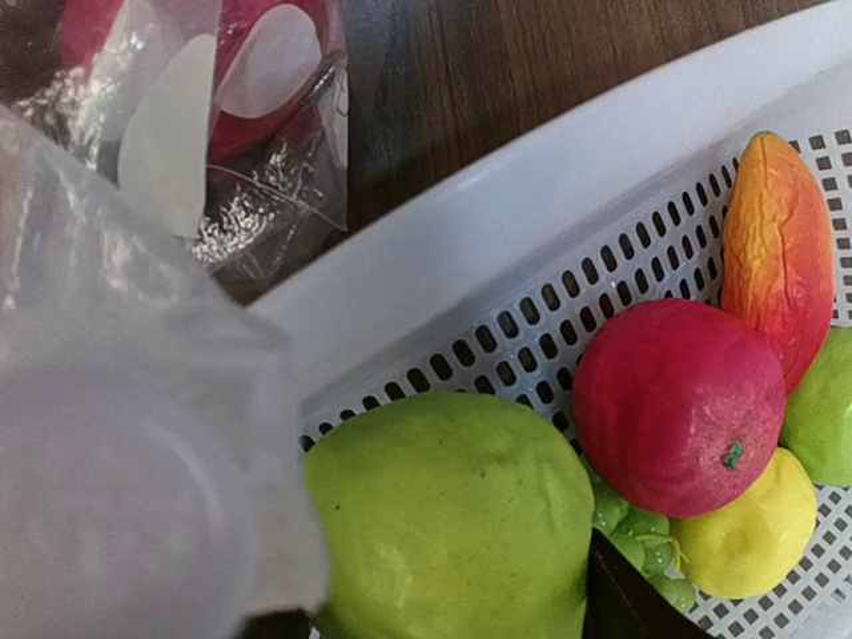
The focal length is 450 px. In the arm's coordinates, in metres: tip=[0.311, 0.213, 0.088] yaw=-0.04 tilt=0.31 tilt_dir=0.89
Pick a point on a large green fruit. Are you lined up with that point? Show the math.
Large green fruit: pixel (446, 533)
Spot straight below the gripper: (401, 434)
Error right in the picture ≈ -0.002 m
Error up in the picture ≈ 0.021 m (as if seen from straight overhead; perspective puts the point's pixel below the landing spot)
Picture right, in the arm's axes = (cos(yaw), sin(yaw)) = (cos(-0.04), sin(-0.04)) = (0.999, -0.040)
Picture up, in the arm's axes = (-sin(yaw), cos(yaw)) = (0.040, 0.999)
Move = error right · picture right + error up · picture up = -0.002 · (0.999, -0.040) + 0.021 · (0.040, 0.999) = (-0.001, 0.021) m
New position = tip + move = (0.311, 0.213) + (-0.001, 0.021) = (0.310, 0.234) m
Distance to move = √((-0.001)² + 0.021²) = 0.021 m
Lined up (within 0.02 m)? 0.021 ≥ 0.02, so no
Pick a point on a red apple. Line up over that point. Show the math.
Red apple: pixel (679, 406)
Spot straight below the gripper: (401, 434)
Error right in the picture ≈ 0.071 m
Error up in the picture ≈ 0.025 m
Picture right, in the arm's axes = (cos(yaw), sin(yaw)) = (cos(-0.04), sin(-0.04)) = (0.999, -0.040)
Picture up, in the arm's axes = (-sin(yaw), cos(yaw)) = (0.040, 0.999)
Move = error right · picture right + error up · picture up = 0.071 · (0.999, -0.040) + 0.025 · (0.040, 0.999) = (0.072, 0.022) m
New position = tip + move = (0.311, 0.213) + (0.072, 0.022) = (0.383, 0.235) m
Distance to move = √(0.072² + 0.022²) = 0.075 m
Lined up to begin with (within 0.02 m)? 0.075 ≥ 0.02, so no
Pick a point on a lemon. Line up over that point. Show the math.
Lemon: pixel (746, 539)
Spot straight below the gripper: (401, 434)
Error right in the picture ≈ 0.135 m
Error up in the picture ≈ -0.049 m
Picture right, in the arm's axes = (cos(yaw), sin(yaw)) = (cos(-0.04), sin(-0.04)) = (0.999, -0.040)
Picture up, in the arm's axes = (-sin(yaw), cos(yaw)) = (0.040, 0.999)
Move = error right · picture right + error up · picture up = 0.135 · (0.999, -0.040) + (-0.049) · (0.040, 0.999) = (0.133, -0.054) m
New position = tip + move = (0.311, 0.213) + (0.133, -0.054) = (0.444, 0.159) m
Distance to move = √(0.133² + (-0.054)²) = 0.144 m
Lined up to begin with (within 0.02 m)? 0.144 ≥ 0.02, so no
